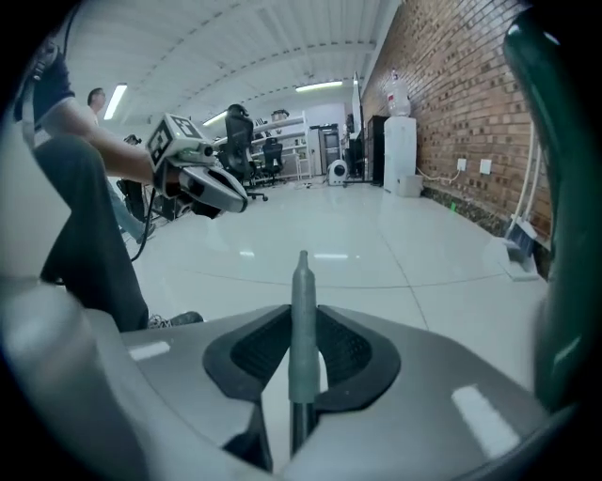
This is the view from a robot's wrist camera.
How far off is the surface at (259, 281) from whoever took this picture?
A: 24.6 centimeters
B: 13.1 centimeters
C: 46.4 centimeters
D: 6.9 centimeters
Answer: C
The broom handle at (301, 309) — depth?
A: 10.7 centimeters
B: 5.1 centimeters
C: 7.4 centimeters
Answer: A
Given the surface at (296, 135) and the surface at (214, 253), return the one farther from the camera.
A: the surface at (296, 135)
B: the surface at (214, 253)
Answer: A
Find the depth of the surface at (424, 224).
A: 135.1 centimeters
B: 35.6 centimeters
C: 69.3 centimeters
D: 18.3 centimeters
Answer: C
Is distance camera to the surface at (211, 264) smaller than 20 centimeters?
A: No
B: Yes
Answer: A
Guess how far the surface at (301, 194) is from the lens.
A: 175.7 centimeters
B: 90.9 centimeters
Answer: A
